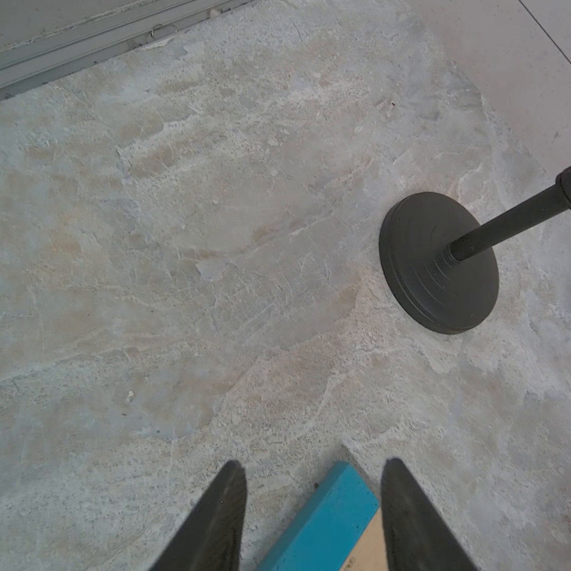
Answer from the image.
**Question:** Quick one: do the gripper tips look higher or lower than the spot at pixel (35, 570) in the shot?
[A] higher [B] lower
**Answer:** A

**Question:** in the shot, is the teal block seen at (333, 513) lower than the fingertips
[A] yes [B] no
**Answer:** A

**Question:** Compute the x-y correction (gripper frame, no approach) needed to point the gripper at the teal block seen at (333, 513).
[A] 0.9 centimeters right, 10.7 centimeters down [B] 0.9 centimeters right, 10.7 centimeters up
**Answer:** A

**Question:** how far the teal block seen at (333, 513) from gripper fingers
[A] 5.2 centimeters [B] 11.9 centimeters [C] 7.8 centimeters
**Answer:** B

